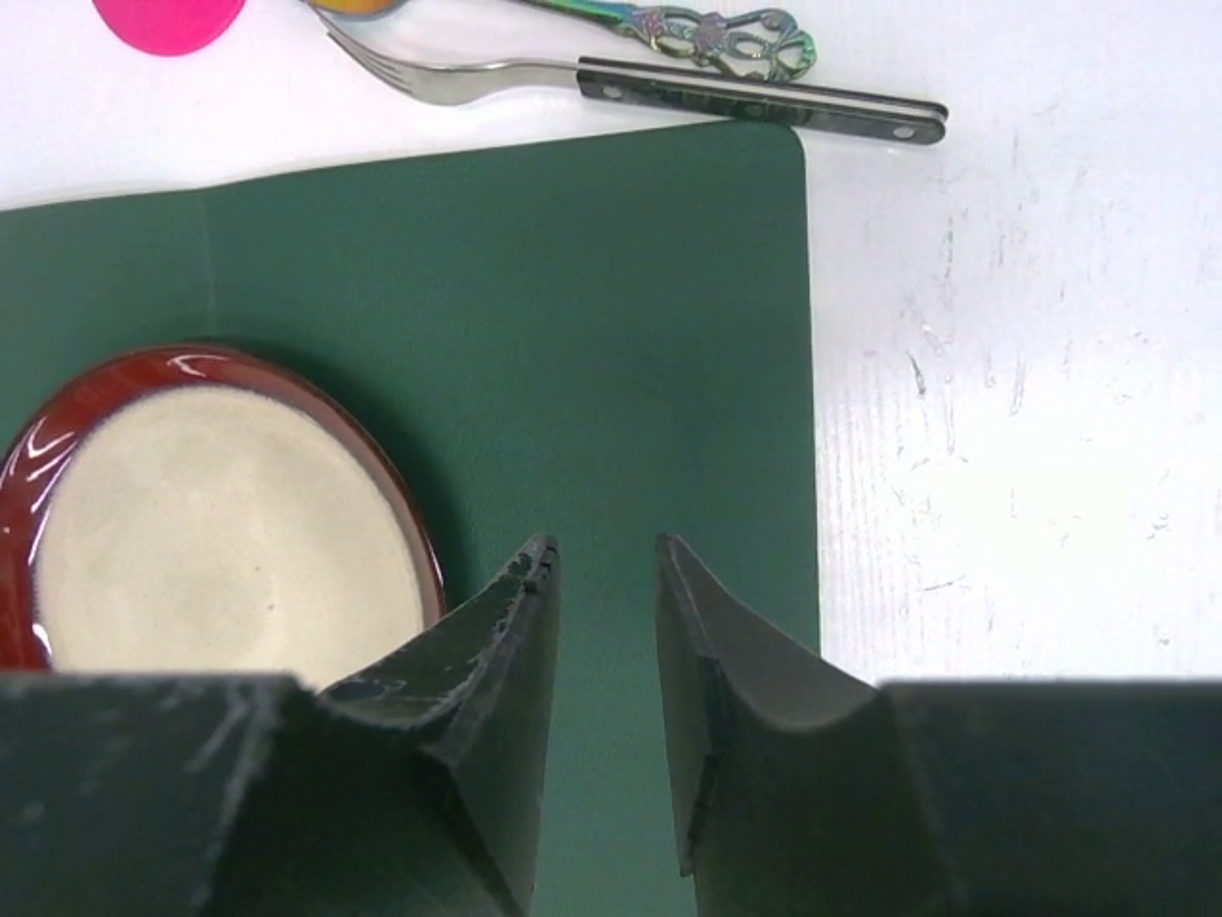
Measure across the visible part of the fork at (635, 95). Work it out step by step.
True size ≈ 20.5 cm
Edges: (348, 54), (939, 140)
Apparent size = √((939 − 348)² + (140 − 54)²) = 597 px
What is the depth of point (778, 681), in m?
0.08
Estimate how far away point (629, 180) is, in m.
0.25
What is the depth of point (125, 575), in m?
0.29
